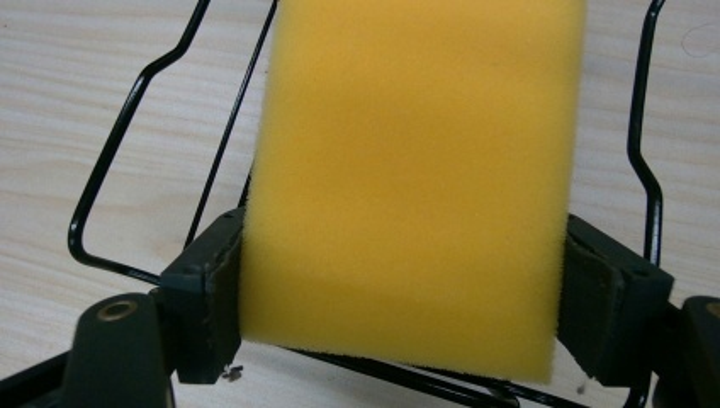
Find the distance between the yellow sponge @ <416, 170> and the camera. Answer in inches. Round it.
I'd say 3in.

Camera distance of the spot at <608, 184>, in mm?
Roughly 149mm.

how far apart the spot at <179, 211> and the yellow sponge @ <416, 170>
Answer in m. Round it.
Around 0.12m.

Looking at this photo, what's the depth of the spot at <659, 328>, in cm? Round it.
Roughly 6cm.

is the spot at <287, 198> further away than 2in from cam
yes

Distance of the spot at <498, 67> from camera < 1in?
no

